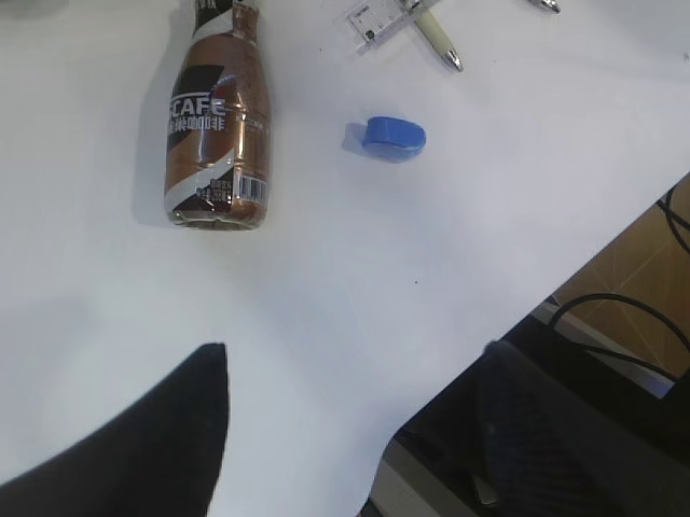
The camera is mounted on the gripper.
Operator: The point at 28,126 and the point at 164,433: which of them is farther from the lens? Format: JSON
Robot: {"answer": "point at 28,126"}
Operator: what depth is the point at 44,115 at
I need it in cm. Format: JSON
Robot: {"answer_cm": 32.8}
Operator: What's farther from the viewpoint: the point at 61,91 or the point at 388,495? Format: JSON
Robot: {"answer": "point at 388,495"}
